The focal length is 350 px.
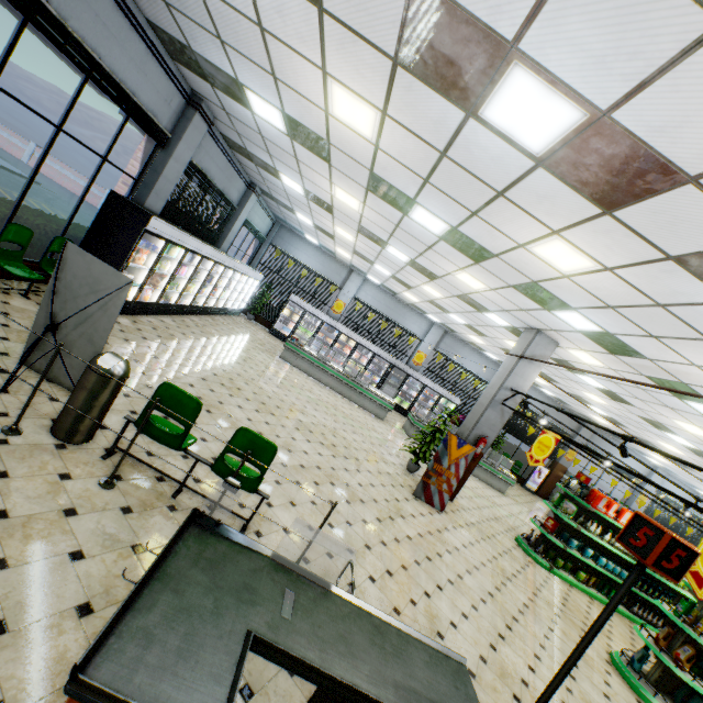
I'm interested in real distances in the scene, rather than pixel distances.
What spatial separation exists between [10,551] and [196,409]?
1574 millimetres

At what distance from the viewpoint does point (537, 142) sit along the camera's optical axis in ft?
11.1

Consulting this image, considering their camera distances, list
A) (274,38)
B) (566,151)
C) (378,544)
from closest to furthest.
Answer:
(566,151) < (274,38) < (378,544)

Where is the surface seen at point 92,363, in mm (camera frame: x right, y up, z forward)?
(-2603, -116, 3537)

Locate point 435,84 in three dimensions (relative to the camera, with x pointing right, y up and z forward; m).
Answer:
(0.83, 2.63, 3.46)

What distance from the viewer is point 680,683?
589 centimetres

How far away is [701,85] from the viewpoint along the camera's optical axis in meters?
2.21

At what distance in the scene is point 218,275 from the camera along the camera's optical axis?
12.0 meters

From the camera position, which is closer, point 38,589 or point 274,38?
point 38,589

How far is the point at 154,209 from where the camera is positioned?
27.3 feet

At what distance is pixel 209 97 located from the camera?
7.39 meters

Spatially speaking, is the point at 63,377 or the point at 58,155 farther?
the point at 58,155

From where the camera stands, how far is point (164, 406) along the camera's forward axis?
336 cm

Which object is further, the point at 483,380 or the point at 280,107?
the point at 483,380

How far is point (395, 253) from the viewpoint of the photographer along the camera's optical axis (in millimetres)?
10227

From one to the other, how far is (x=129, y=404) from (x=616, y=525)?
11.7m

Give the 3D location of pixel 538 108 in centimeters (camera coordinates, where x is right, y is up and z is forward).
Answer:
(162, 210, 304)

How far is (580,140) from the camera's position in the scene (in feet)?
10.1

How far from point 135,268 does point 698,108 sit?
9.10 meters

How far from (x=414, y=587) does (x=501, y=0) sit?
6126mm

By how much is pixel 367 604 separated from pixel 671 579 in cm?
173

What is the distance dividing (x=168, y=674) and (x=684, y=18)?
4.16 meters

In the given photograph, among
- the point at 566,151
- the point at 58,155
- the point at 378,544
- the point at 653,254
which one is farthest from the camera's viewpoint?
the point at 58,155
